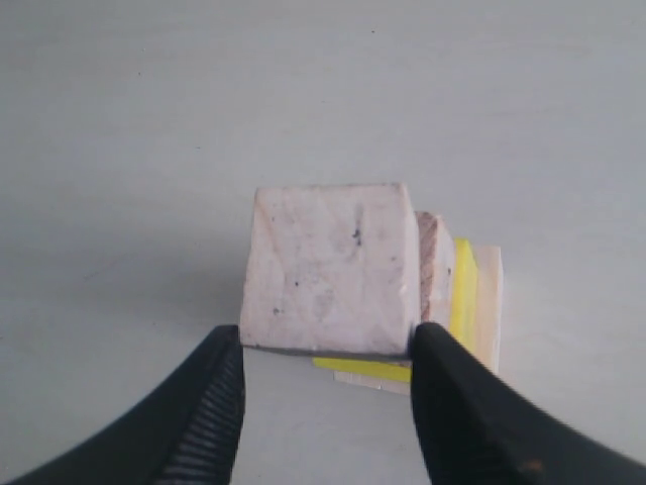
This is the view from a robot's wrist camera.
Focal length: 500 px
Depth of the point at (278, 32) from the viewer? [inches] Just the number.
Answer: 17.8
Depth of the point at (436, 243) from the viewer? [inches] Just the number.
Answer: 6.3
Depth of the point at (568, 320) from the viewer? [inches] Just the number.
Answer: 12.1
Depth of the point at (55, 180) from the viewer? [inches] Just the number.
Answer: 19.9
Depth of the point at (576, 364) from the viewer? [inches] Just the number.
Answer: 11.8
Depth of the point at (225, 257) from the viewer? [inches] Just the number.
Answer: 16.1
